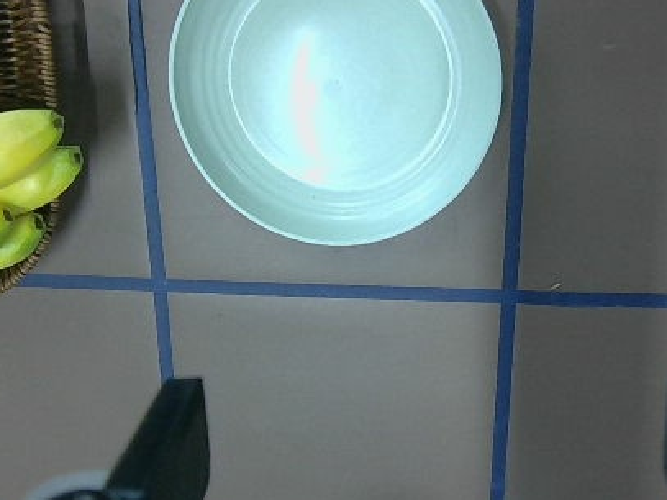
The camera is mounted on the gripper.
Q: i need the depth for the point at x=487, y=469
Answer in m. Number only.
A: 0.554
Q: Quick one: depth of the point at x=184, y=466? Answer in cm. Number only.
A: 13.2
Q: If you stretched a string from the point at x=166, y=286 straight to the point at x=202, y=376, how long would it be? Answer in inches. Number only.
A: 2.8
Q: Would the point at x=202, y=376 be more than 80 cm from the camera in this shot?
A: No.
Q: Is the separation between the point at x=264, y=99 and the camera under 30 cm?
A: No.
